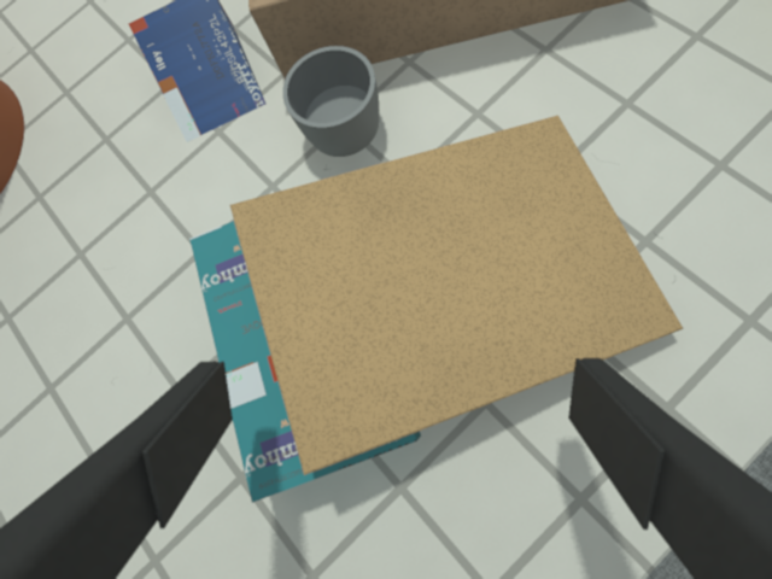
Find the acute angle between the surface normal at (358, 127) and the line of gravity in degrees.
87 degrees
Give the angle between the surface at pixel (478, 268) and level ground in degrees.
12 degrees
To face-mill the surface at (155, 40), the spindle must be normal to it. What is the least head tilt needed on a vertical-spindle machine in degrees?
22 degrees
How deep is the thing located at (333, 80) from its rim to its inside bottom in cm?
1.8cm
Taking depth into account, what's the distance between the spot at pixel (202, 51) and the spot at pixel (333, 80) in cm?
6.4cm
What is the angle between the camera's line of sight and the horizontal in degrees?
73 degrees
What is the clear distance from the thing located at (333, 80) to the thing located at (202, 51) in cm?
2.3cm
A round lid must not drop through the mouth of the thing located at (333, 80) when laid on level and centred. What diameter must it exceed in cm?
3.2cm
